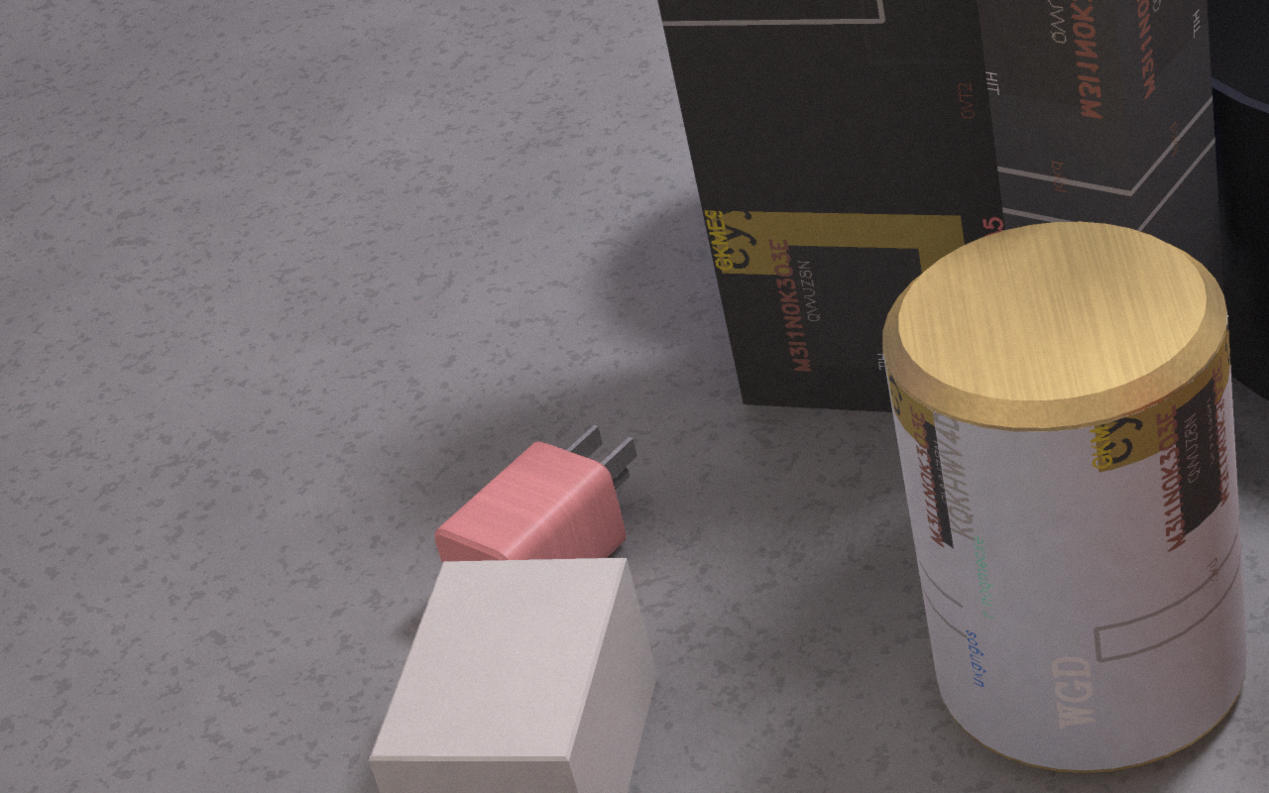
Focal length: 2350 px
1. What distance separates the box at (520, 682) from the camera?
It's roughly 0.548 m from the lens.
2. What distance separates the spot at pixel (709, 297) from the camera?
It's roughly 0.735 m from the lens.
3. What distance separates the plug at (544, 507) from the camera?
It's roughly 0.620 m from the lens.
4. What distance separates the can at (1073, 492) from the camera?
It's roughly 0.492 m from the lens.
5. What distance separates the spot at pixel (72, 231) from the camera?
It's roughly 0.848 m from the lens.
